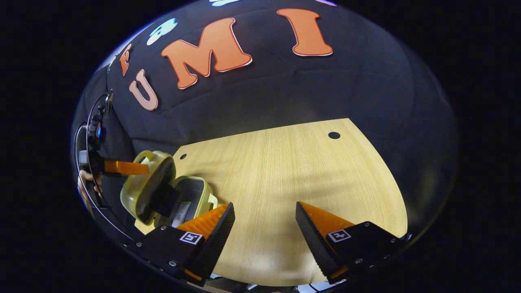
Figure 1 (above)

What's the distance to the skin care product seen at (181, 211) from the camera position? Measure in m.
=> 0.385
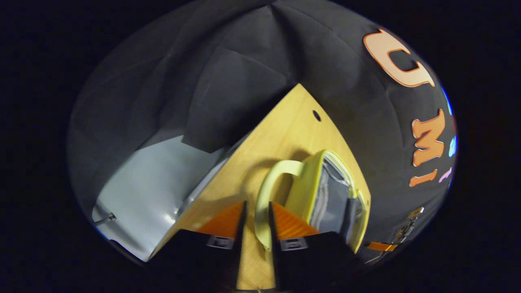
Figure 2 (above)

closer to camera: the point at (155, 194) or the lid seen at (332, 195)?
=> lid seen at (332, 195)
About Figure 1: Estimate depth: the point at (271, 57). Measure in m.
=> 0.384
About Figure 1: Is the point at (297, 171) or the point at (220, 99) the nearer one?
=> point at (297, 171)
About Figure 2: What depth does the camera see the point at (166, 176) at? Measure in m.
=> 0.674
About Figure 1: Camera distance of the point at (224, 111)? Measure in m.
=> 0.618
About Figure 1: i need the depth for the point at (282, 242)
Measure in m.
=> 0.251
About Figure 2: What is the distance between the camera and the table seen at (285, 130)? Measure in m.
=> 0.286
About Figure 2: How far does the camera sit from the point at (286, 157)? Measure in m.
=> 0.247
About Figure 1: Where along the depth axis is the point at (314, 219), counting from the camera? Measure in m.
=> 0.100
